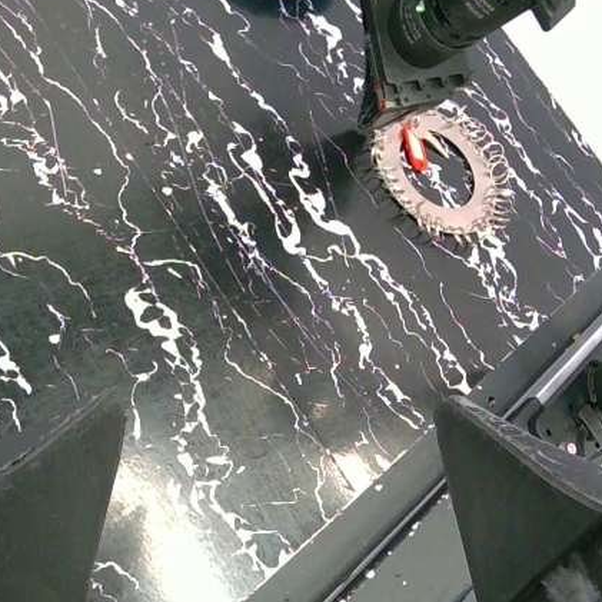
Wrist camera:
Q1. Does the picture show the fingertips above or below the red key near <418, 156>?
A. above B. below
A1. B. below

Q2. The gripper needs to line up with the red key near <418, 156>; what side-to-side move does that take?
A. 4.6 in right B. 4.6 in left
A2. A. 4.6 in right

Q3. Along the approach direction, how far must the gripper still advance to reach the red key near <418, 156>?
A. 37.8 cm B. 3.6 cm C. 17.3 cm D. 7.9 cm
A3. A. 37.8 cm

